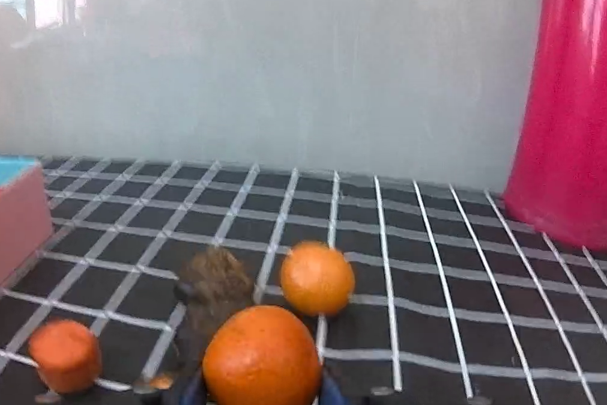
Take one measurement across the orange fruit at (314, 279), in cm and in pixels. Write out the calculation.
Real size ~ 4.1 cm
Endpoints: (282, 263), (349, 297)
Size in the image = sqrt((349 - 282)**2 + (297 - 263)**2) = 75 px
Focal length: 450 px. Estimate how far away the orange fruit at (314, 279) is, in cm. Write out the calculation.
Depth = focal length * real size / size in the image = 450 * 4.1 / 75 = 24.6 cm
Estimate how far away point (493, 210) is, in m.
0.39
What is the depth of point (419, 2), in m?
0.36
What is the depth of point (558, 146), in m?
0.33
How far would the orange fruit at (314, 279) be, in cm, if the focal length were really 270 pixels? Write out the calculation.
Depth = focal length * real size / size in the image = 270 * 4.1 / 75 = 14.8 cm
